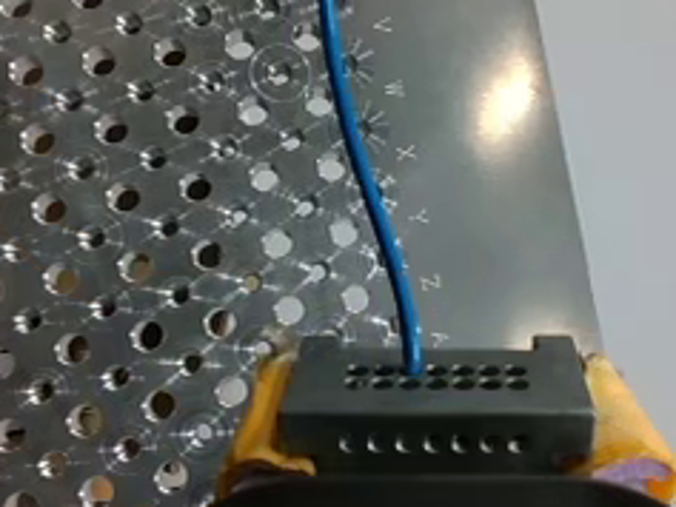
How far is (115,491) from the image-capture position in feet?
0.799

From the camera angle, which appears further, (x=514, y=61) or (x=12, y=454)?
(x=514, y=61)

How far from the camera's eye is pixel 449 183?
0.258 meters

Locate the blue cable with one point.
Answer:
[360,152]

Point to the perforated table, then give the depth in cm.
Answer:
(29, 192), 25.1 cm

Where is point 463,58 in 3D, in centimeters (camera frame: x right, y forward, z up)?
(3.9, 26.3, 6.0)

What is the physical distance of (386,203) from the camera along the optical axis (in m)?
0.256

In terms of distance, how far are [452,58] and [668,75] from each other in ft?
0.238

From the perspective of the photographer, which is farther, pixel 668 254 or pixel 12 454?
pixel 668 254

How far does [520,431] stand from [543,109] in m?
0.176

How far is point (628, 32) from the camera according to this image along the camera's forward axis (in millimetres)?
272

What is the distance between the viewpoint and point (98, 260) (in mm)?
250

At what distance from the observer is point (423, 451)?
0.107 m

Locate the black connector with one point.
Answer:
(434, 391)

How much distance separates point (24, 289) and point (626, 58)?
0.639 feet

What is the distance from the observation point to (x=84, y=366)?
0.247m

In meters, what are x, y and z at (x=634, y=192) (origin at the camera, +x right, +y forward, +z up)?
(0.094, 0.267, 0.020)

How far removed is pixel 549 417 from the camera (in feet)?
0.343

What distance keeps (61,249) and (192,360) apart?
48 mm
